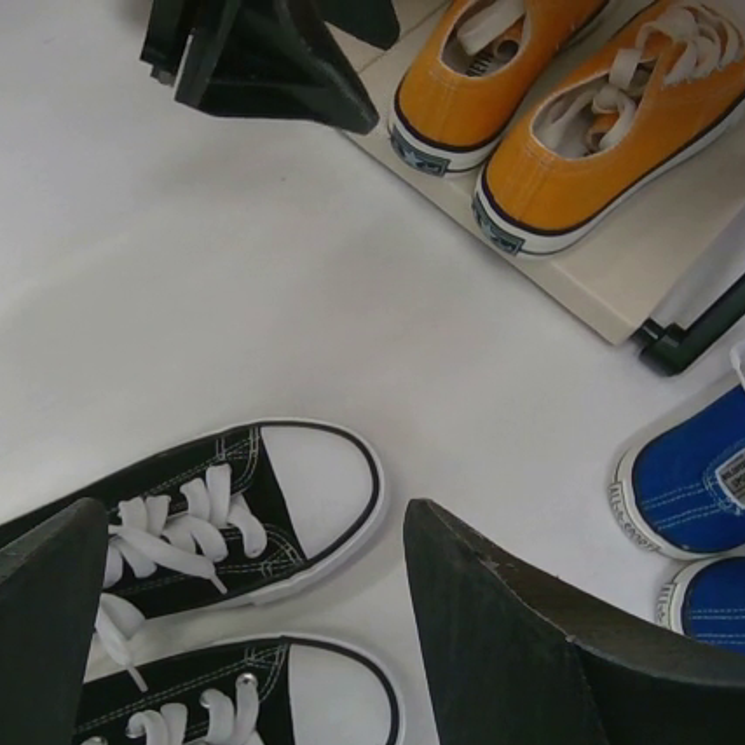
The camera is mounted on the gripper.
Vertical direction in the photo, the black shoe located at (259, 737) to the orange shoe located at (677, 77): up.
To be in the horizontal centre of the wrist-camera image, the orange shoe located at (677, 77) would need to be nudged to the left.
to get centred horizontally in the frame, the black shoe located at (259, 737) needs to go right.
